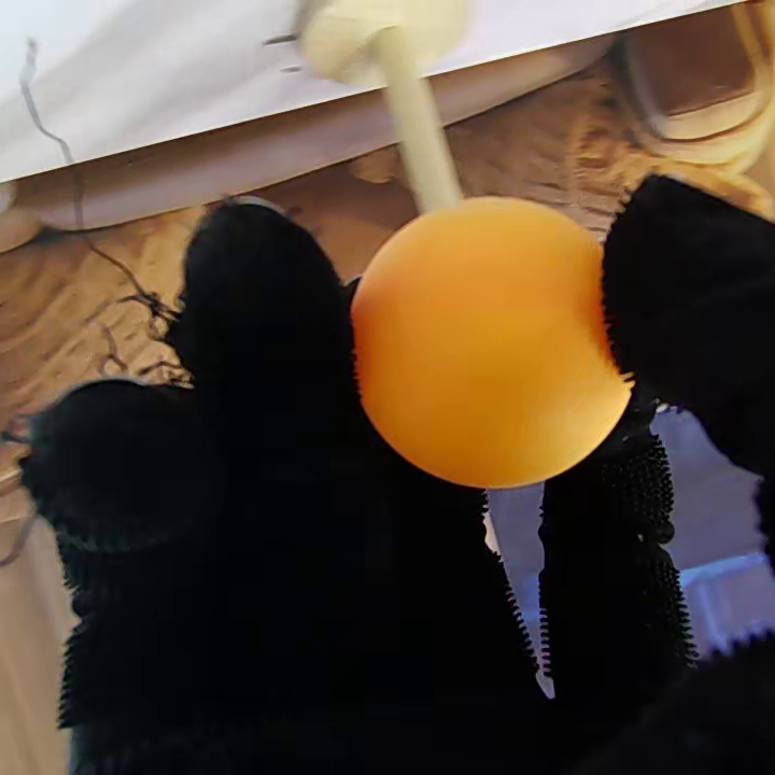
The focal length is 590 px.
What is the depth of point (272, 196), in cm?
48.5
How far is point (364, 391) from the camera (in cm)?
9.4
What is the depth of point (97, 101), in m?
0.298
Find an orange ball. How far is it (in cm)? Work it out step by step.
Pixel: (494, 389)
Endpoints: (457, 205), (514, 486)
Span in pixels = √((514 − 457)² + (486 − 205)²) = 287 px
True span ≈ 4.6 cm
Distance from the camera = focal length × true span / span in pixels = 590 × 4.6 / 287 = 9.5 cm
